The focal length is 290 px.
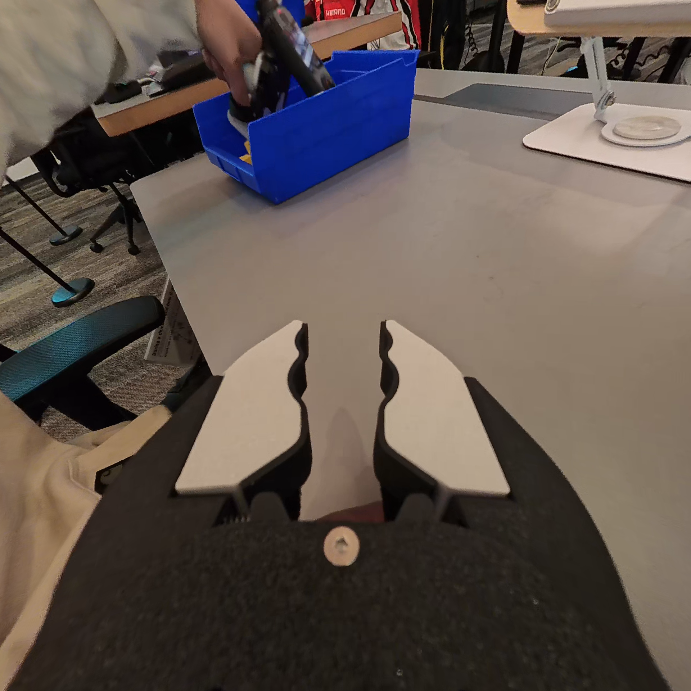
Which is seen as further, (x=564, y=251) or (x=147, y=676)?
(x=564, y=251)

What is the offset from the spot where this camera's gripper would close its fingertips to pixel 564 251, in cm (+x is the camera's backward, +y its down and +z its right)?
(-12.2, -7.6, 20.1)

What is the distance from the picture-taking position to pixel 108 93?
0.627 meters

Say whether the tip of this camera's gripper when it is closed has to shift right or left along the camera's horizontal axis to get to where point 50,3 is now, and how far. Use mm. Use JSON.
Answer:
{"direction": "left", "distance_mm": 264}

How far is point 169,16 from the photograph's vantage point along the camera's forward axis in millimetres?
315

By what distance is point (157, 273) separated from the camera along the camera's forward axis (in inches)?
70.42

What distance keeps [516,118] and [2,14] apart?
1.992 ft

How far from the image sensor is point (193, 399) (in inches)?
3.30

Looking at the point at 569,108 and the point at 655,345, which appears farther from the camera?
the point at 569,108

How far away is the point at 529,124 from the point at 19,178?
5.051 meters

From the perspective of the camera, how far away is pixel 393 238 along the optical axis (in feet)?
1.065

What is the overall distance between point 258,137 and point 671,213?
435 millimetres

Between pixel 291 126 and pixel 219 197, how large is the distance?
7.22 inches

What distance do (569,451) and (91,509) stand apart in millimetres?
348

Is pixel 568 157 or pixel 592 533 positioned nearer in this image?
pixel 592 533

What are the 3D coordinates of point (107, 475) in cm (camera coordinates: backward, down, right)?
(-29.4, 13.2, -24.2)

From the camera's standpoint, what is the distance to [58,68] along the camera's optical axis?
11.13 inches

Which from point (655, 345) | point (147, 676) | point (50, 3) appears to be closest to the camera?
point (147, 676)

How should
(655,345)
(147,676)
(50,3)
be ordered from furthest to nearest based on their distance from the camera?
1. (50,3)
2. (655,345)
3. (147,676)

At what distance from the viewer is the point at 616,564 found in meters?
0.137

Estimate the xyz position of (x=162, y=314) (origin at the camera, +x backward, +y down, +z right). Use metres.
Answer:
(-0.388, -0.041, -0.246)

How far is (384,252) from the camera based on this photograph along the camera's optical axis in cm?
31.3

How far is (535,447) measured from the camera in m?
0.071

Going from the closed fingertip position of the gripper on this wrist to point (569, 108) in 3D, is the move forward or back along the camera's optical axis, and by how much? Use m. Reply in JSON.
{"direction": "forward", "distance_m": 0.301}

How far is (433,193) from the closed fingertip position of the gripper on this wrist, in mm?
309

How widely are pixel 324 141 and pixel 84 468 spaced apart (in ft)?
1.597

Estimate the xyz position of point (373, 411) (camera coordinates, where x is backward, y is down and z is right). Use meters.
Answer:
(-0.205, 0.046, 0.020)
